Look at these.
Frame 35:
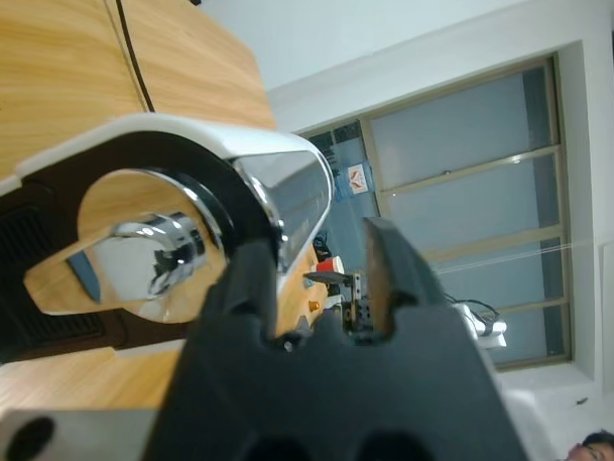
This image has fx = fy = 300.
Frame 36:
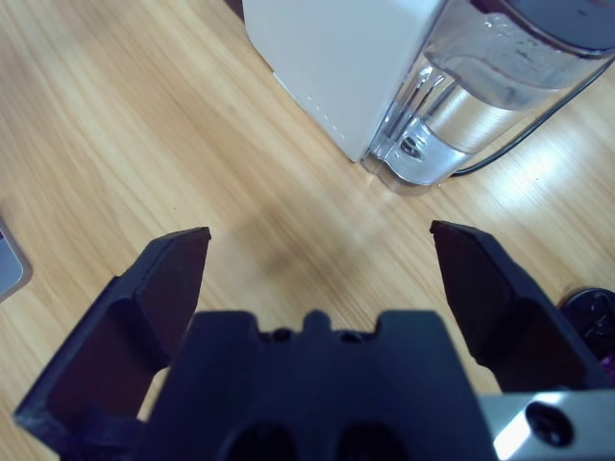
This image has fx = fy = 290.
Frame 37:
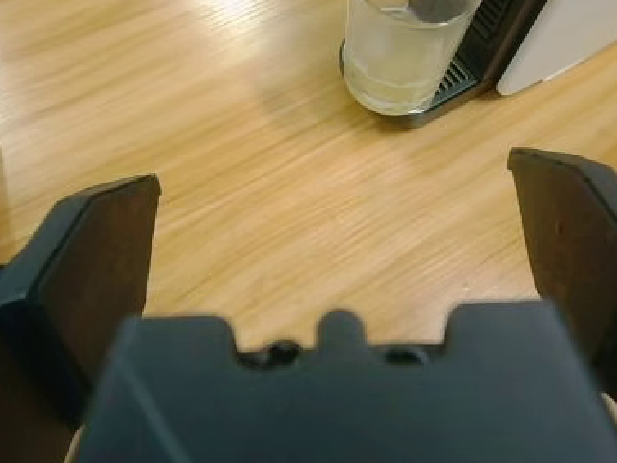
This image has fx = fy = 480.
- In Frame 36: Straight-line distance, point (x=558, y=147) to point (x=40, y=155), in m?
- They're about 0.51 m apart.
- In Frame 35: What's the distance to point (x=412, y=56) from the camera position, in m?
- Maybe 1.80 m.
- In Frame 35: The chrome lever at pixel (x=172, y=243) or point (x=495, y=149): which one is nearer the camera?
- It's the chrome lever at pixel (x=172, y=243).
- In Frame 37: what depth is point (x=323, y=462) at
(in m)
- Its depth is about 0.05 m.
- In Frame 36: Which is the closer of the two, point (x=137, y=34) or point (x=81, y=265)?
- Point (x=81, y=265), by the look of it.
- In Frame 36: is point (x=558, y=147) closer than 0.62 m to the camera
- Yes
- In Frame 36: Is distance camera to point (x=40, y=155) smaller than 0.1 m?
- No
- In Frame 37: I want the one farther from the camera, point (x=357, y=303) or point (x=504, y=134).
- That would be point (x=504, y=134).
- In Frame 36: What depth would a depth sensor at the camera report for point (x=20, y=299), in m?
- Its depth is about 0.21 m.
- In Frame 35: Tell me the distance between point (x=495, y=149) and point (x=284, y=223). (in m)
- Roughly 2.35 m in a straight line.
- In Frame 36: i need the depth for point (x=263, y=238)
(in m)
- That's 0.25 m.
